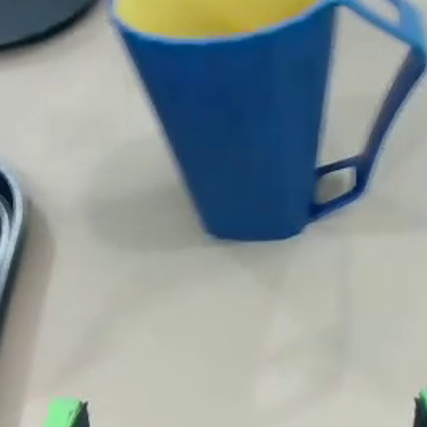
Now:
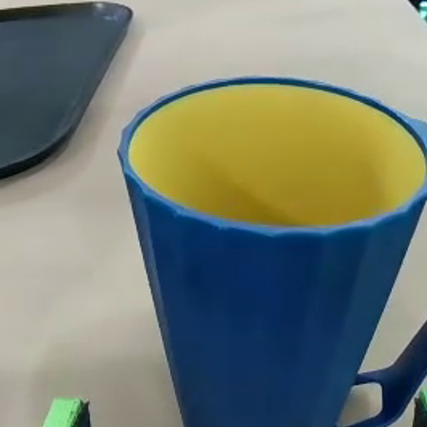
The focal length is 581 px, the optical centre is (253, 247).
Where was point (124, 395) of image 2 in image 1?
[153, 194]
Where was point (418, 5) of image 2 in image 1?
out of view
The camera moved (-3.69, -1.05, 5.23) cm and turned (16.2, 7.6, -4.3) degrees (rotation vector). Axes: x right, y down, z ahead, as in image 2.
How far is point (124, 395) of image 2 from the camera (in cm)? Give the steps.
Same point in image 1: (153, 194)
Lens distortion: too large to triangulate
Estimated depth: about 22.1 cm
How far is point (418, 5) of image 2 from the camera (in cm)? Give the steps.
Same point in image 1: out of view, so can't triangulate
Estimated depth: about 246.8 cm
